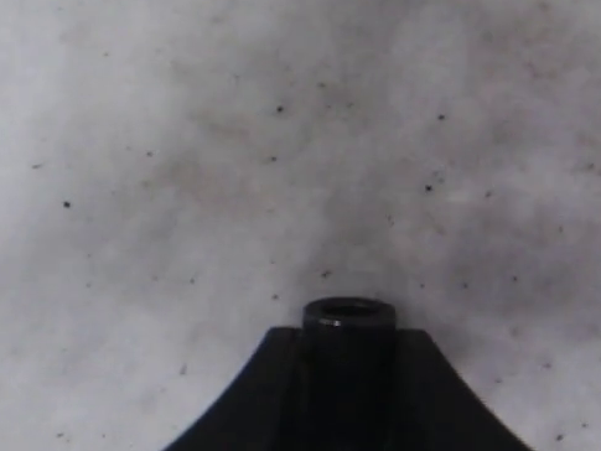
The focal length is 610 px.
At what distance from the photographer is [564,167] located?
4.66 inches

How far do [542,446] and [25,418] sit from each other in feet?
0.370

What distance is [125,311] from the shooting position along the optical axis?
131 millimetres

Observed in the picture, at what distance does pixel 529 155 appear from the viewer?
118 millimetres

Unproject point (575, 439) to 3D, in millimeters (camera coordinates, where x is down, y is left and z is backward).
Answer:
(47, -61, -136)

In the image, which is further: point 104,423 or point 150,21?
point 104,423

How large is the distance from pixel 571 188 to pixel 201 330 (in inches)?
3.19

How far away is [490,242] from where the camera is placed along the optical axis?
123mm

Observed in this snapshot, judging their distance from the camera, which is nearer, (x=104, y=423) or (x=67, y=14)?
(x=67, y=14)

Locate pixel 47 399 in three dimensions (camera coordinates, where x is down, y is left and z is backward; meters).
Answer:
(0.037, 0.054, -0.137)

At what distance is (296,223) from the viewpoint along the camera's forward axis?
12.4 centimetres

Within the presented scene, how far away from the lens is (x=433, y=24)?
11.1 cm

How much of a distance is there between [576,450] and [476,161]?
7.0 cm

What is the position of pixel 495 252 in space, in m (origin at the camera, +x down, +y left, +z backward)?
(0.005, -0.040, -0.124)

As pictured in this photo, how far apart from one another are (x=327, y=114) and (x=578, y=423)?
8.7 centimetres

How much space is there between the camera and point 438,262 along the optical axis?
0.125m

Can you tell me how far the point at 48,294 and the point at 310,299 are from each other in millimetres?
53

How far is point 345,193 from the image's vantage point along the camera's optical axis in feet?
0.399

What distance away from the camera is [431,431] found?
0.081 metres
